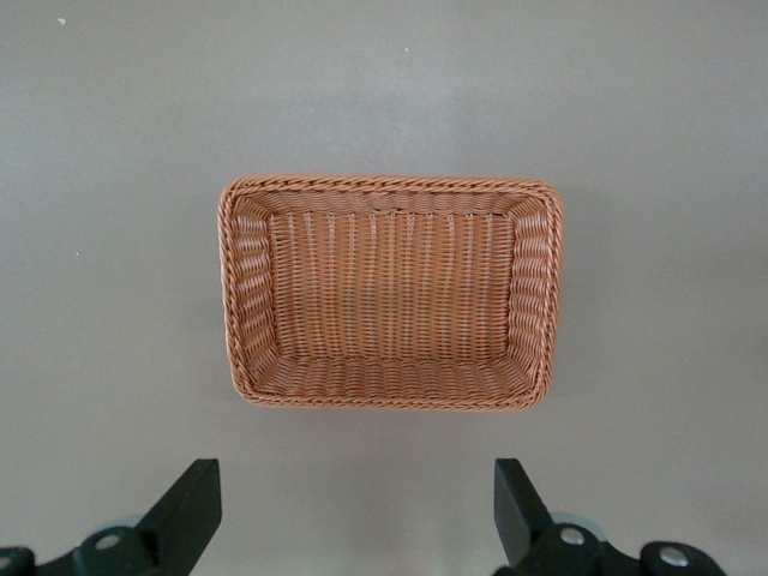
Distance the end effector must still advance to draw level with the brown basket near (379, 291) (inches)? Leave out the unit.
14.7
